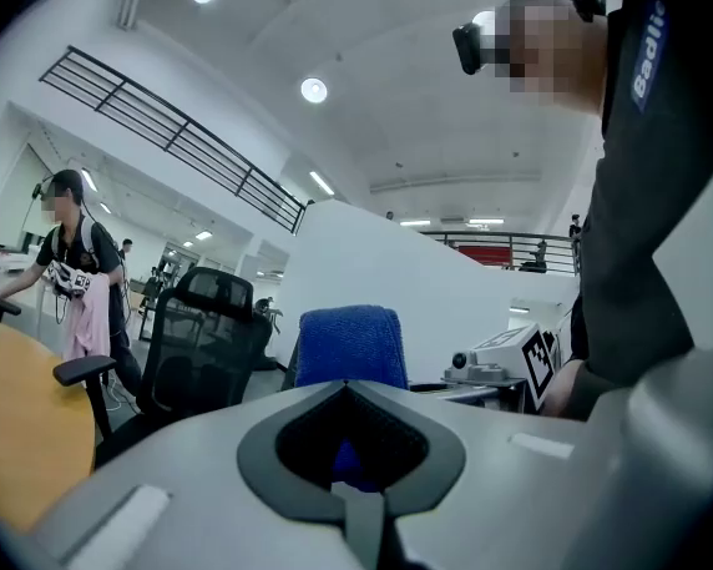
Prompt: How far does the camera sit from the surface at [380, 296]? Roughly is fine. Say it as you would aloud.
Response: two hundred sixty-four centimetres

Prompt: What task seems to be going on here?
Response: People seem to be handling cloths or towels with hand-held grippers, with a blue towel draped in front of this one.

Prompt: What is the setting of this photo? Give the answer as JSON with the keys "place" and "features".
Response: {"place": "large indoor workspace", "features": ["white walls", "ceiling lights", "upper level with black railings"]}

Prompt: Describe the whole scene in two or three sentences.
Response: A wide-angle view from a gripper shows a large indoor space with white walls, ceiling lights and upper-level black railings. A black mesh-backed office chair stands near a wooden-coloured table, and a blue towel hangs in the middle of the view. A person in dark clothes stands close on the right, while another on the left wears a backpack and has a pink cloth by their side.

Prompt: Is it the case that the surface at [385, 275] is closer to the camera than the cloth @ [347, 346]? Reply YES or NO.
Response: NO

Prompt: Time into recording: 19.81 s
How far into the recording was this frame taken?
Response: This frame was taken 19.81 s into the recording.

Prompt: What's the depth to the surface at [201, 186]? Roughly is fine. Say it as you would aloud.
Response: two hundred thirty-nine centimetres

